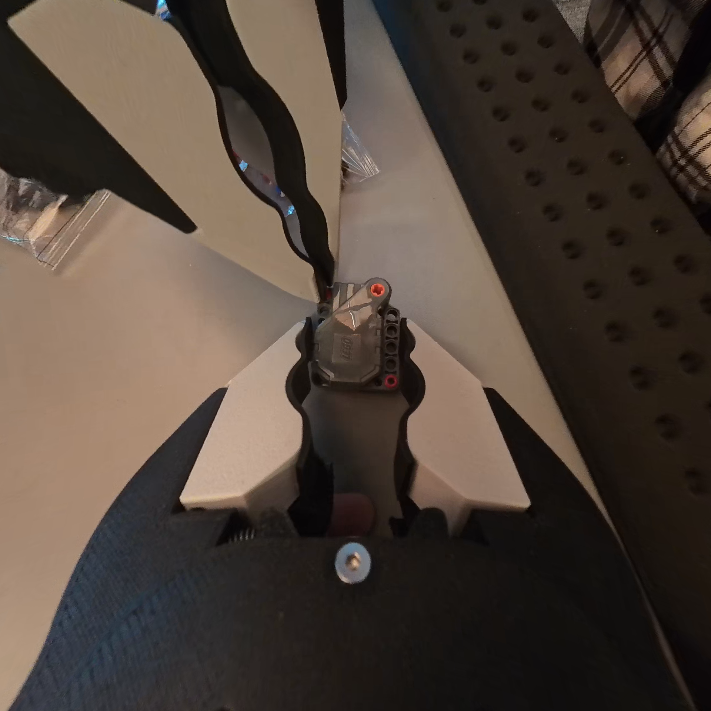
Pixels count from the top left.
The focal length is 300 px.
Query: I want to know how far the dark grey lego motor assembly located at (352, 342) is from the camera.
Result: ~0.129 m
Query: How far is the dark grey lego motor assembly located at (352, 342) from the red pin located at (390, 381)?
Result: ~0.025 m
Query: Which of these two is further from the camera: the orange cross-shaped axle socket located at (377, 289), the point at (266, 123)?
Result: the orange cross-shaped axle socket located at (377, 289)
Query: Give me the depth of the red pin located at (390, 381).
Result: ~0.134 m
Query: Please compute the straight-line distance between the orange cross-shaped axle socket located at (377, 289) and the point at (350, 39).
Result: ~0.195 m
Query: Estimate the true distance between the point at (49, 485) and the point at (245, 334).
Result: ~0.110 m
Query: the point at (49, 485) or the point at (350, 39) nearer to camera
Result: the point at (49, 485)
